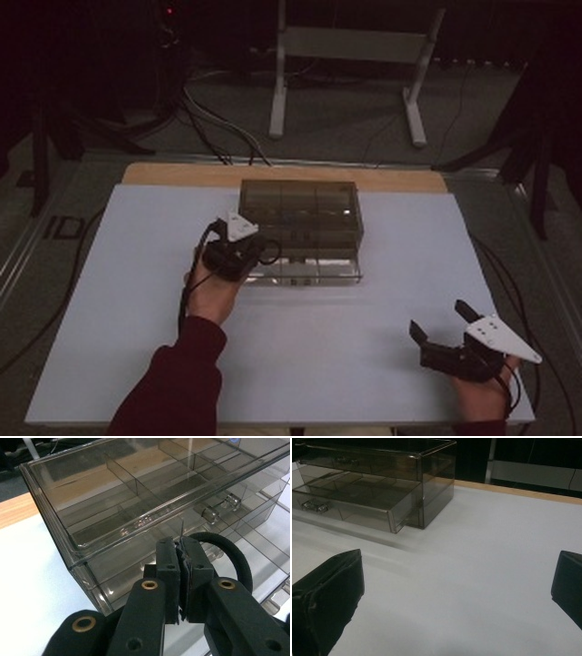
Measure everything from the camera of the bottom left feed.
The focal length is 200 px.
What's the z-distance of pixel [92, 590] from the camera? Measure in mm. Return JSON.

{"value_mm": 133}

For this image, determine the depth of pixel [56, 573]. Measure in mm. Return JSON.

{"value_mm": 229}

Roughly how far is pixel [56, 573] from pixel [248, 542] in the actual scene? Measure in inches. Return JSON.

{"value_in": 9.1}

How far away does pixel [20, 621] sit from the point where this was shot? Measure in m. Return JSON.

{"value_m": 0.198}

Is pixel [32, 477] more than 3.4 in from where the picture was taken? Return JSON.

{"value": true}

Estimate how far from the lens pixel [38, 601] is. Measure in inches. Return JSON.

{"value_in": 8.3}

